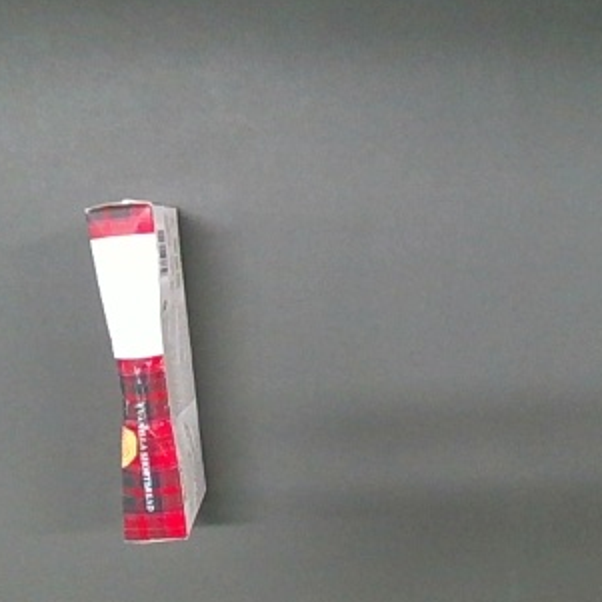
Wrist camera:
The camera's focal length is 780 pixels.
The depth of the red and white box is 0.44 m.
